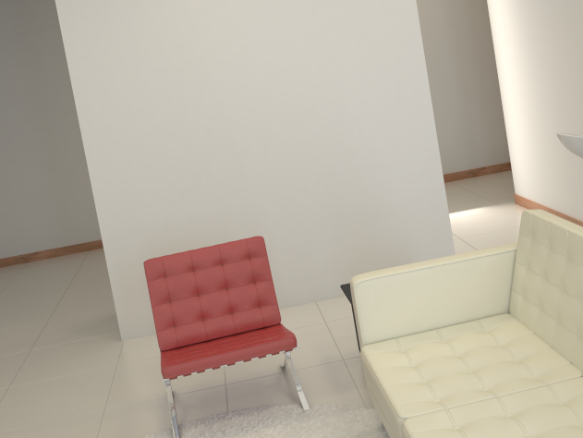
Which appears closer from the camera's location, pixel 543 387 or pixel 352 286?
pixel 543 387

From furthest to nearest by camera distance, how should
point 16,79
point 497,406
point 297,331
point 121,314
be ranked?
point 16,79, point 121,314, point 297,331, point 497,406

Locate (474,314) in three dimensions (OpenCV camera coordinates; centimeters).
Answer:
(86, 44, 391)

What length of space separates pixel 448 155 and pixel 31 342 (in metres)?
5.24

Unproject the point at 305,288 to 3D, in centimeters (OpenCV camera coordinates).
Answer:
(10, 50, 603)

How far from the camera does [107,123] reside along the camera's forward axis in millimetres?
5651

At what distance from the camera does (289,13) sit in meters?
5.64

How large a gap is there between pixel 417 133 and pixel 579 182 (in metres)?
1.50

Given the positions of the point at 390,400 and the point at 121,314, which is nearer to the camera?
the point at 390,400

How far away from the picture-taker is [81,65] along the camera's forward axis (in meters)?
5.56

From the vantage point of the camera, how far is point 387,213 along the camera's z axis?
5994mm

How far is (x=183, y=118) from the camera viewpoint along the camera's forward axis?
5704 millimetres

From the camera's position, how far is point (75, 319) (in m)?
6.70

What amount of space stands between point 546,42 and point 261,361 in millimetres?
3464

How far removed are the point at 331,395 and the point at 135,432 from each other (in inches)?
41.2

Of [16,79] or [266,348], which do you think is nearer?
[266,348]

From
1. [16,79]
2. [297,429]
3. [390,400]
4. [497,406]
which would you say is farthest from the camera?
[16,79]

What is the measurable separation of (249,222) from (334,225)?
617 mm

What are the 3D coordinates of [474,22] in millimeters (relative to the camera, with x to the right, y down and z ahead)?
(2114, -2260, 9254)

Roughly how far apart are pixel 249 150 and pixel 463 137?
14.4 ft

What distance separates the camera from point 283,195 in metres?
5.88

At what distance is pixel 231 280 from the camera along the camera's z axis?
4.68 m

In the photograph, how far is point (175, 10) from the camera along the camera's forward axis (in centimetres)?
556
